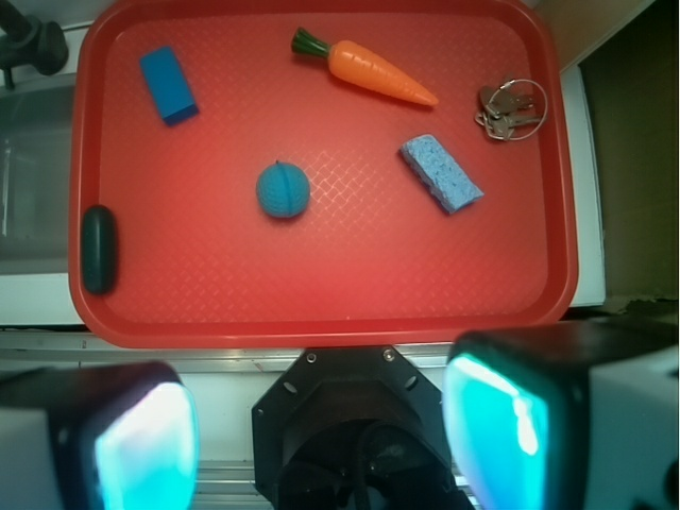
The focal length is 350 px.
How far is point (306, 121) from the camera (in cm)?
28.6
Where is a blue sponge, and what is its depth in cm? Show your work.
Position in the image: (442, 173)
Edge pixels: (411, 139), (466, 204)
Size in the image = sqrt((466 - 411)**2 + (204 - 139)**2) = 85 px
True size ~ 6.6 cm
Distance = focal length * true size / size in the image = 350 * 6.6 / 85 = 27.2 cm
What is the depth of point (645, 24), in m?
0.22
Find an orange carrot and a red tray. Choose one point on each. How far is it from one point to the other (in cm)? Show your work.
Orange carrot: at (367, 67), depth ~ 27.1 cm
Red tray: at (319, 288), depth ~ 28.1 cm
Difference across the image ~ 17.9 cm
Depth difference = 28.1 - 27.1 = 1.0 cm
Total distance = sqrt(difference across the image**2 + depth difference**2) = sqrt(17.9**2 + 1.0**2) = 17.9 cm
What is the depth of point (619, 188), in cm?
27.5
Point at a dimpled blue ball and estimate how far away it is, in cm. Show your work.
Position in the image: (283, 189)
Edge pixels: (283, 163), (283, 218)
Size in the image = 218 - 163 = 55 px
True size ~ 4.0 cm
Distance = focal length * true size / size in the image = 350 * 4.0 / 55 = 25.5 cm
